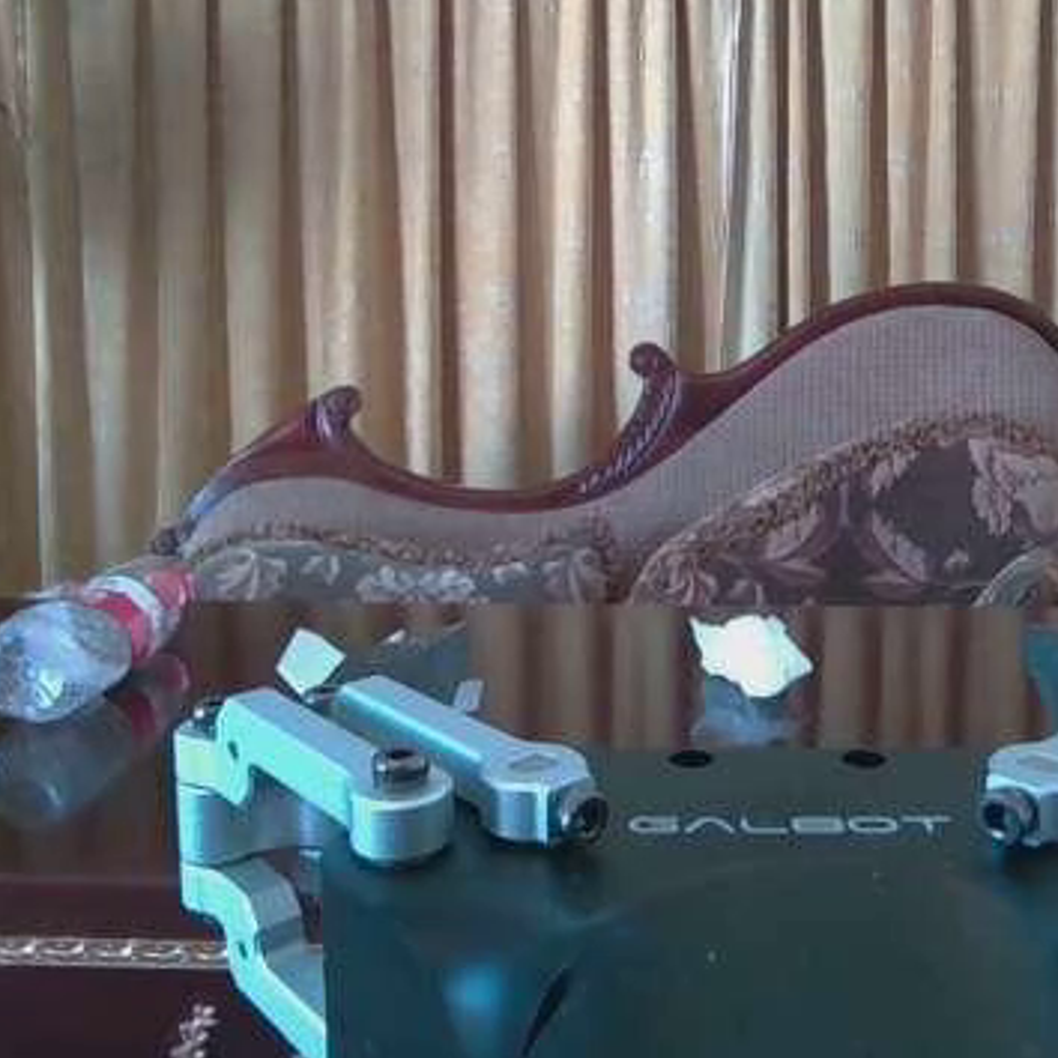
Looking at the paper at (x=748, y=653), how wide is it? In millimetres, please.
69 mm or so.

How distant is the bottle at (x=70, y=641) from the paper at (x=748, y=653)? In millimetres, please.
I get 398 mm.

